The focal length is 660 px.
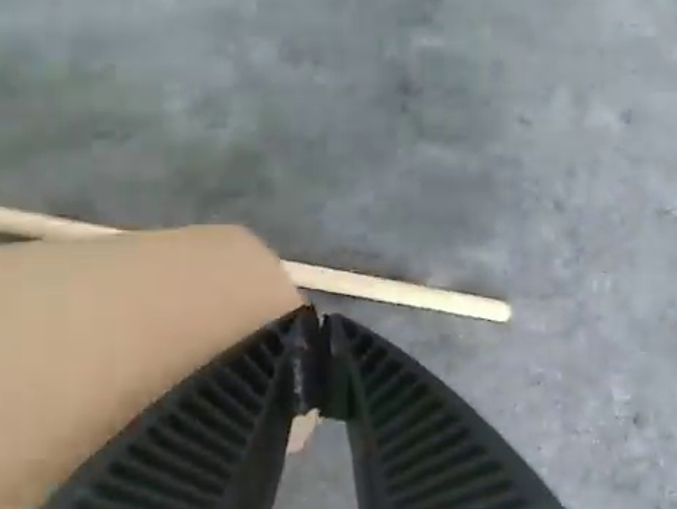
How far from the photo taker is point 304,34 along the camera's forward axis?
156mm

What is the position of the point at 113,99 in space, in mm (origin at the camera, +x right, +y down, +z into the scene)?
(-51, -35, 150)

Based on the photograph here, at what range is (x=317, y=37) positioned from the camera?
0.157 m

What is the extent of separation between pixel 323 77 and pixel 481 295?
0.068m

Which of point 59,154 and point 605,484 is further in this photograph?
point 605,484

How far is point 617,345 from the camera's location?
178 mm

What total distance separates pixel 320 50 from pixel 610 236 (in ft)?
0.293

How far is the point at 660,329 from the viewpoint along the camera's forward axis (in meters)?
0.180

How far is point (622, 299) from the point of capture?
0.580ft

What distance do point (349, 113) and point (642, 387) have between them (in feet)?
0.351

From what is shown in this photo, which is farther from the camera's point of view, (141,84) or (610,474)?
(610,474)

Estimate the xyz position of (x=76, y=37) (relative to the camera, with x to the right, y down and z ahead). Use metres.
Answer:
(-0.059, -0.049, 0.148)

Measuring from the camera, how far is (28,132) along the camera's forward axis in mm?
148

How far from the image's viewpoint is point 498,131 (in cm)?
16.6

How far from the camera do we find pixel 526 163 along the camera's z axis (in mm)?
169

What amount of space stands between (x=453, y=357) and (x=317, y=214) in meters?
0.050
